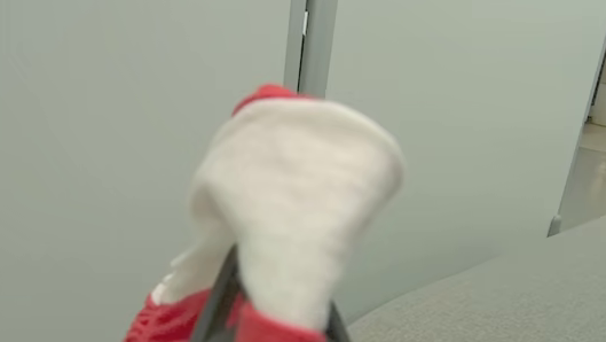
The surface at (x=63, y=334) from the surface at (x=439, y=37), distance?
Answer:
732 mm.
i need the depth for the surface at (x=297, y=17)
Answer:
753 mm.
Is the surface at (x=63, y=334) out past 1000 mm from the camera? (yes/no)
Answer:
No.
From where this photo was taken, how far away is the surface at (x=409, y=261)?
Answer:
1083 mm.
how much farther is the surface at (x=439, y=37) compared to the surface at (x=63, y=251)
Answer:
369 mm.
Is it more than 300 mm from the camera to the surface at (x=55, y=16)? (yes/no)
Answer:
Yes.
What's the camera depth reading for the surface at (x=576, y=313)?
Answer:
616 mm.
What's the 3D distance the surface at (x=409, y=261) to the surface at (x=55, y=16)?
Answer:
777 mm.
